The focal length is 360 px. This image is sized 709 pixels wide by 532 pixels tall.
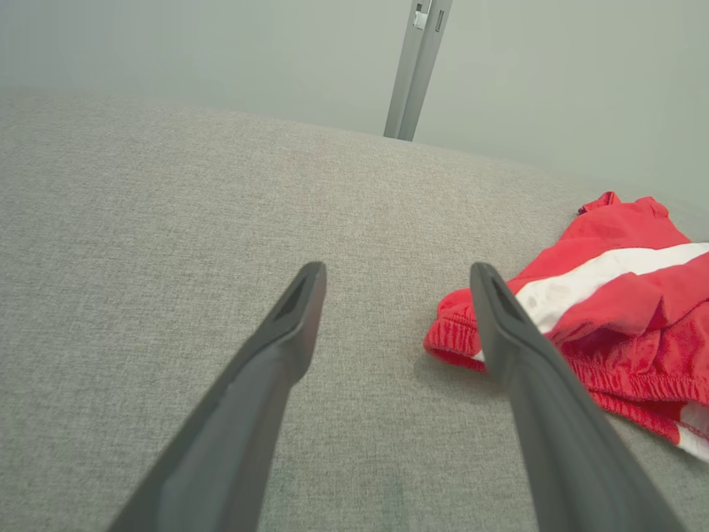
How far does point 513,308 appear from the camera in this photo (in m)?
0.082

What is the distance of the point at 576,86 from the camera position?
2.312 ft

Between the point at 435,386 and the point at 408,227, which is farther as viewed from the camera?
the point at 408,227

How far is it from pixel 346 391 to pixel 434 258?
120mm

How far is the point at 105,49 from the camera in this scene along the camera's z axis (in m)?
0.643

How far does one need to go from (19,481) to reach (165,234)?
14.0 cm

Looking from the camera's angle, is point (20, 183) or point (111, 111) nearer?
point (20, 183)

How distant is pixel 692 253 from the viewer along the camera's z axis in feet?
0.845

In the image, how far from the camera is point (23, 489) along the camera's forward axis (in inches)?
5.45

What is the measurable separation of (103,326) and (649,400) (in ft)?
0.979

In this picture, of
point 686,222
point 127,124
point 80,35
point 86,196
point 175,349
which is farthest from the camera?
point 80,35

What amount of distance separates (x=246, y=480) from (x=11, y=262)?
0.220m

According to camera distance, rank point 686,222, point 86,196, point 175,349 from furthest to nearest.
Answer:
point 686,222, point 86,196, point 175,349

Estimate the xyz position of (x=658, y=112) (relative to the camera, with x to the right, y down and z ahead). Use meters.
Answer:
(0.704, -0.356, 0.741)

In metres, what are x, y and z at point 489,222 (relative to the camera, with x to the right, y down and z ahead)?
(0.121, -0.040, 0.310)

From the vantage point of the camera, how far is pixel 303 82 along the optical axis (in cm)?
68.7

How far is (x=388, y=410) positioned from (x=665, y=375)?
0.165 metres

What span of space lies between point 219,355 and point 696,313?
29.3 centimetres

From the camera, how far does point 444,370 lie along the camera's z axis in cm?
19.8

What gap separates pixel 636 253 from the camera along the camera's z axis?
0.782 feet

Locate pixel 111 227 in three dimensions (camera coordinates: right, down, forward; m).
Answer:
(-0.150, -0.024, 0.232)

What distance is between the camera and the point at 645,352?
0.205m
